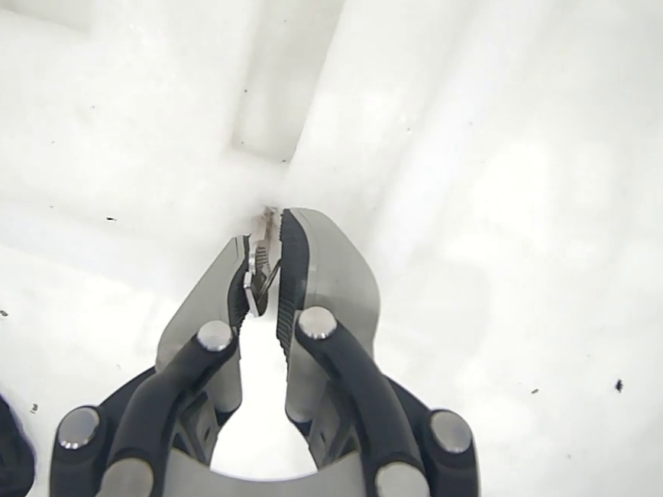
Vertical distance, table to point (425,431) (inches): 4.0
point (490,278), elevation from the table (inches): 0.0
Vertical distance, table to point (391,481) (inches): 4.5
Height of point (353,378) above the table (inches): 3.8
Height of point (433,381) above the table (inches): 0.0
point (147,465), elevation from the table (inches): 4.7
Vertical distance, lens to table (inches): 6.1
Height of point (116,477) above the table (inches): 4.8
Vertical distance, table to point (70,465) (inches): 4.7
